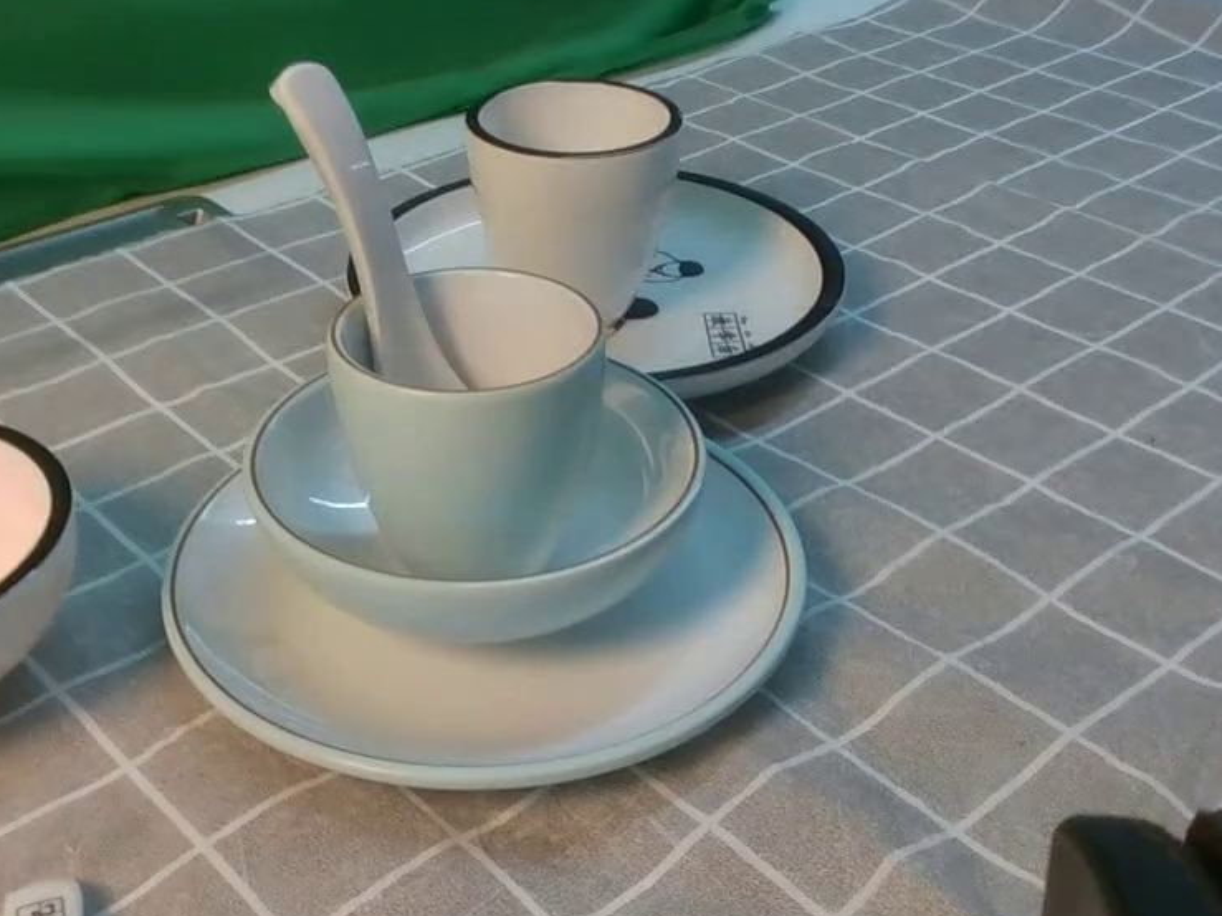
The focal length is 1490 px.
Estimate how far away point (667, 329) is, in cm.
57.0
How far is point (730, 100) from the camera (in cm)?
78.4
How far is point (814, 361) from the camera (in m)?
0.563
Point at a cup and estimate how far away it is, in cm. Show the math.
Position in the image: (569, 143)
Edge pixels: (468, 163), (661, 216)
Apparent size = √((661 − 468)² + (216 − 163)²) = 200 px
Real size ≈ 7.1 cm
Distance from the camera = focal length × real size ÷ apparent size = 1490 × 7.1 ÷ 200 = 52.9 cm
